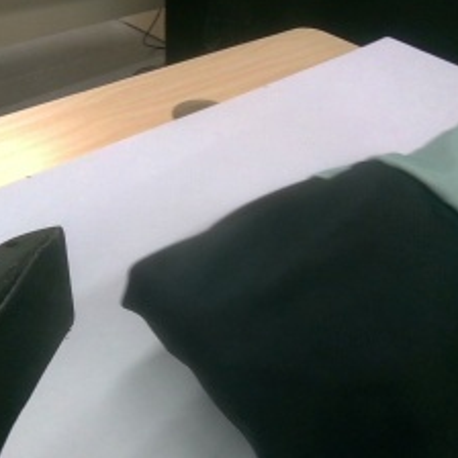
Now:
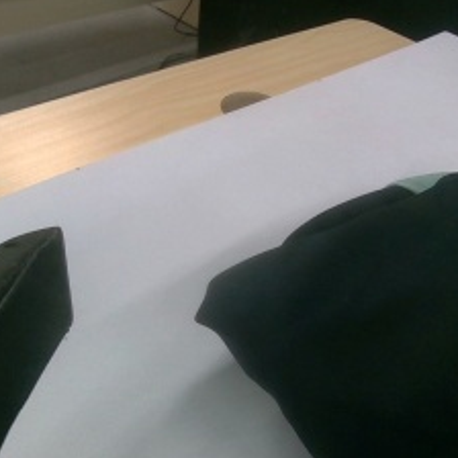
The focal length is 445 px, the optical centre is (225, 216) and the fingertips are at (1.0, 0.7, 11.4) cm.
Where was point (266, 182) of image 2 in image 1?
[209, 181]
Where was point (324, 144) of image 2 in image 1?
[264, 144]
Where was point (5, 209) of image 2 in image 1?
out of view
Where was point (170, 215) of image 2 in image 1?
[117, 215]
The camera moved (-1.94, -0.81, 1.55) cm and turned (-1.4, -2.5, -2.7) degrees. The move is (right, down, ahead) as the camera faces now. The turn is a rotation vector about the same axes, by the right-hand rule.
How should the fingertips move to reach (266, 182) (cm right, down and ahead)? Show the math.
Match in image 1: (209, 181)
Lens distortion: small
With the camera's turn undone = (209, 181) rotated by (1.4, 2.5, 2.7) degrees = (230, 170)
Parallax in x = 230 - 266 = -36 px
Pixels from centre = 230 - 225 = 5 px
Depth = (focal length * move right - pixels from centre * move ahead) / parallax = (445 * (-1.94) - 5 * 1.55) / (-36) = (-863.3 - 7.75) / (-36) = -871.05 / (-36) = 24.2 cm
Right of the camera = (x - centre x) * depth / focal length = (266 - 225) * 24.2 / 445 = 2.2 cm
Down from the camera = (y - centre y) * depth / focal length = (182 - 216) * 24.2 / 445 = -1.8 cm
Offset = (right, down, depth) - fingertips = (2.2, -1.8, 24.2) - (1.0, 0.7, 11.4) = (1.2, -2.5, 12.8) cm
Between the fingers? no
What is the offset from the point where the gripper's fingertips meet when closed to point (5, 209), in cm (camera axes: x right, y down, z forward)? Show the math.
Match in image 1: out of view, so can't triangulate
Depth by eye ≈ 21.0 cm
Right of the camera = (x - centre x) * depth / focal length = (5 - 225) * 21.0 / 445 = -10.4 cm
Down from the camera = (y - centre y) * depth / focal length = (209 - 216) * 21.0 / 445 = -0.3 cm
Offset = (right, down, depth) - fingertips = (-10.4, -0.3, 21.0) - (1.0, 0.7, 11.4) = (-11.4, -1.0, 9.6) cm
Between the fingers? no
